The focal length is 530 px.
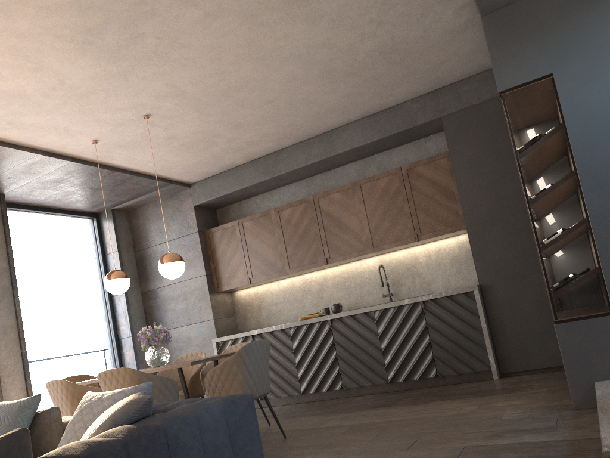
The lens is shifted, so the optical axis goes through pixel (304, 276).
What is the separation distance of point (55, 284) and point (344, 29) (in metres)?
4.77

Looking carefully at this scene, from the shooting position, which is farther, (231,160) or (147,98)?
(231,160)

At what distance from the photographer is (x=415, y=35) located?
4370mm

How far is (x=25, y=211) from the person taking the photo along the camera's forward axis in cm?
651

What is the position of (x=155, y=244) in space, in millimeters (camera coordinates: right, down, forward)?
(-2111, -457, 7411)

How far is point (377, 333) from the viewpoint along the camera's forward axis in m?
5.79

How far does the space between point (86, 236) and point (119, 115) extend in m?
2.96

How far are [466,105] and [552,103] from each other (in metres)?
2.02

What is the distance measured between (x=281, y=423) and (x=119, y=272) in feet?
6.96

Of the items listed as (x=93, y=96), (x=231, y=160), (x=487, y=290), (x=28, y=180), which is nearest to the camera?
(x=93, y=96)

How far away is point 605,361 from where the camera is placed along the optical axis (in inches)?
132

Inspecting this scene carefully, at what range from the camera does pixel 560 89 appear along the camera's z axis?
346 centimetres

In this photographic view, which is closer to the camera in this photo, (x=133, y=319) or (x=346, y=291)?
(x=346, y=291)

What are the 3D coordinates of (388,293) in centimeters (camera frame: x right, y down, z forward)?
(99, 19, 625)

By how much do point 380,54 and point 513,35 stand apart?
4.18 feet

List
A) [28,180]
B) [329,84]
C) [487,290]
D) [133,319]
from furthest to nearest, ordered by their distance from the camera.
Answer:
[133,319], [28,180], [487,290], [329,84]

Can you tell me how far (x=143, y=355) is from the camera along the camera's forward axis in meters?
7.32

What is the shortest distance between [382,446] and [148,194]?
16.2 ft

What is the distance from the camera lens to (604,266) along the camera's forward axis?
3.35 meters

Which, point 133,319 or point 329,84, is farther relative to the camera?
point 133,319

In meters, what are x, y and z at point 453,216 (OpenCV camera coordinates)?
(1.59, -0.65, 5.62)

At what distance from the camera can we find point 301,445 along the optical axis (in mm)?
3971

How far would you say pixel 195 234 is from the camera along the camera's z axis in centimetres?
707
